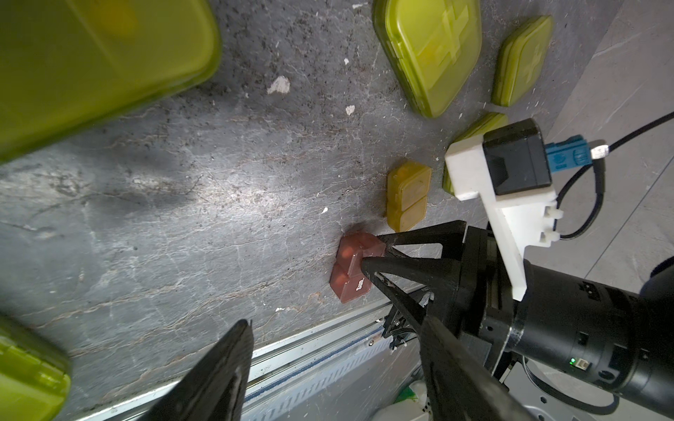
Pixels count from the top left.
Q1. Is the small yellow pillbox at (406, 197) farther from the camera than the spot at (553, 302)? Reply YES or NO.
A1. YES

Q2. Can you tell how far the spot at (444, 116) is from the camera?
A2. Approximately 22.9 cm.

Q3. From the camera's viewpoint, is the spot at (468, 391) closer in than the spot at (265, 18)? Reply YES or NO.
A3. YES

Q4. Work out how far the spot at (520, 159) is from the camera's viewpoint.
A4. Somewhere near 11.6 cm.

